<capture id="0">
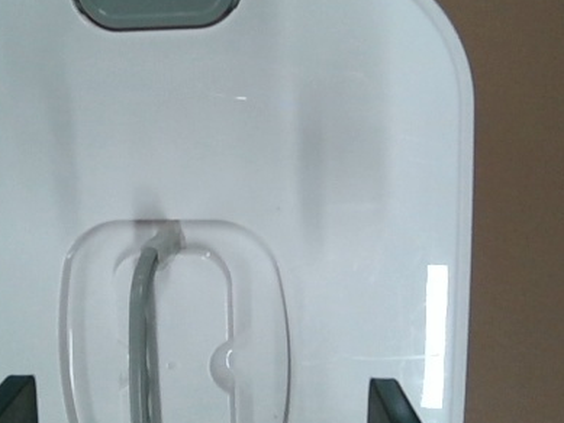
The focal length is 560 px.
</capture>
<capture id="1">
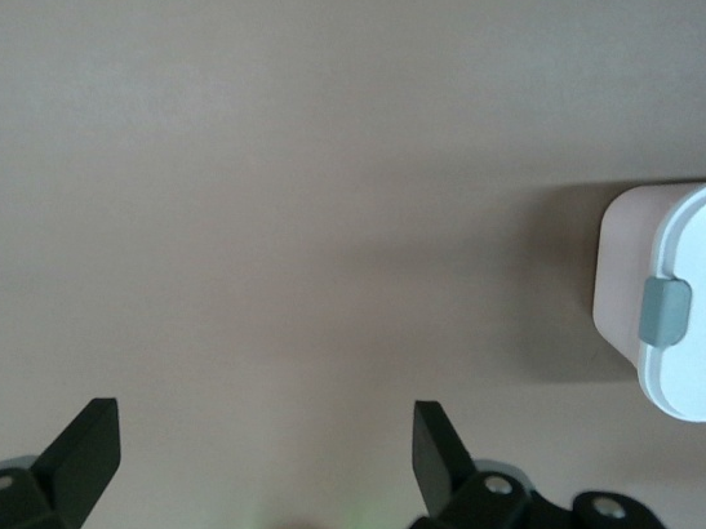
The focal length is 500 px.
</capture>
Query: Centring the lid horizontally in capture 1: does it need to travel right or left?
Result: left
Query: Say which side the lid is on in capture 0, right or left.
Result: left
